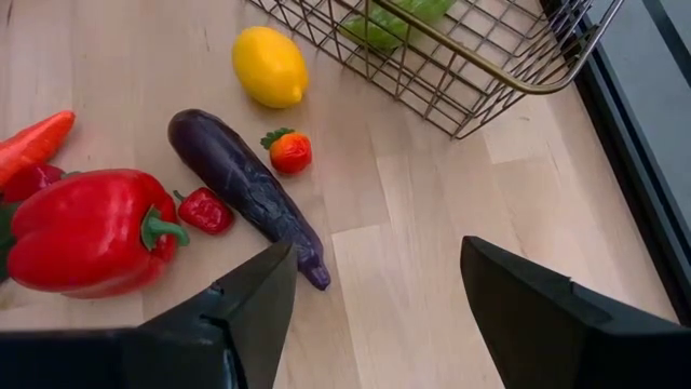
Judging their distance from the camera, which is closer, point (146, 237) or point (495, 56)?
point (146, 237)

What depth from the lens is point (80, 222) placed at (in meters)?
0.197

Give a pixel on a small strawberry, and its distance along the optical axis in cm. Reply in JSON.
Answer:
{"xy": [287, 151], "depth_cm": 26.0}

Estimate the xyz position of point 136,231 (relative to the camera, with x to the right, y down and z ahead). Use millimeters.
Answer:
(-123, 22, 205)

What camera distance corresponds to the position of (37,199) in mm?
203

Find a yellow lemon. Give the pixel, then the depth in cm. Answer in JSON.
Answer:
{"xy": [270, 66], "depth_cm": 26.1}

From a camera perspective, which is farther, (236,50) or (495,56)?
(495,56)

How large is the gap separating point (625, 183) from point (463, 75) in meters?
0.161

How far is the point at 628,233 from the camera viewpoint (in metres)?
0.280

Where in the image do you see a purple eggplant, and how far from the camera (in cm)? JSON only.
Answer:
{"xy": [244, 189], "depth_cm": 24.3}

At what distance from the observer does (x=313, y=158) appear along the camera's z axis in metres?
0.289

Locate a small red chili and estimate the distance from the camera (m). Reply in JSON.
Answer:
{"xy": [204, 211], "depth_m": 0.251}

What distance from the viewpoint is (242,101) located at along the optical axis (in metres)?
0.301

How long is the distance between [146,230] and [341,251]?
0.434 feet

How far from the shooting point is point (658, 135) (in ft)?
0.996

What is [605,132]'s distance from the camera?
0.984 feet

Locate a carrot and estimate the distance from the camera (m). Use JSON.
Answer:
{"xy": [35, 145], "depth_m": 0.257}

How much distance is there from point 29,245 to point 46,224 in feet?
0.048

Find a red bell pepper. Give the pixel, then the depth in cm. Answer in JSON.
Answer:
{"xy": [92, 229], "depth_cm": 19.6}

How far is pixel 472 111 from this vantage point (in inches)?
12.05

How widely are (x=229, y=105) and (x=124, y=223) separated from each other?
0.138 meters

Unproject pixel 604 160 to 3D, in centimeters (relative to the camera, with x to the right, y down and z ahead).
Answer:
(22.2, -2.9, 29.8)
